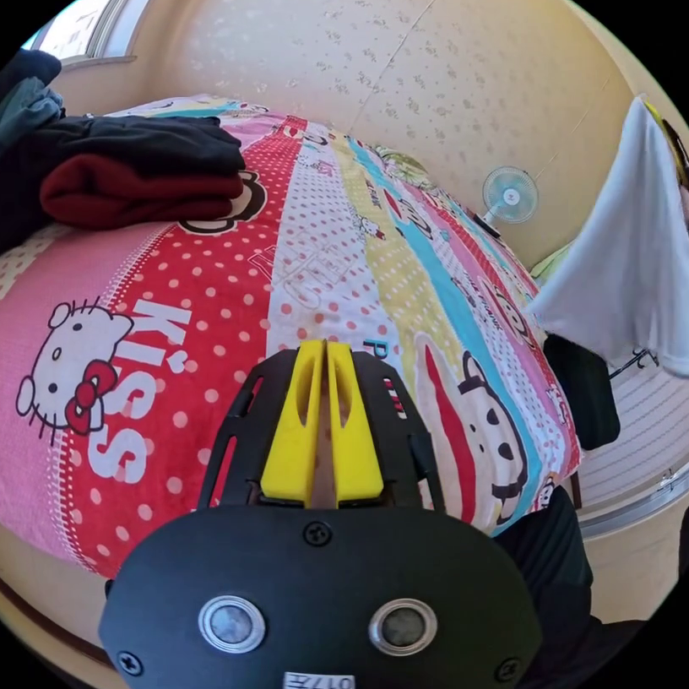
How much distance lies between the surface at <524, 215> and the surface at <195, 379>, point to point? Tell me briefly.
200.7 centimetres or so.
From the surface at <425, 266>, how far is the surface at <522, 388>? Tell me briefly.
29.9 centimetres
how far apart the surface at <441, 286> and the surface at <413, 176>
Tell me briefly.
The distance is about 107.1 centimetres.
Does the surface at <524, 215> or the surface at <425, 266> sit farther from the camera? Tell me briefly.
The surface at <524, 215> is more distant.
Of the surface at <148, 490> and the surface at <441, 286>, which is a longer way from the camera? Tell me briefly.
I think the surface at <441, 286>.
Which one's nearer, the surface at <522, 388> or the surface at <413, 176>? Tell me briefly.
Closer: the surface at <522, 388>
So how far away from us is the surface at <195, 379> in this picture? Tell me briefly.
12.8 centimetres or so.
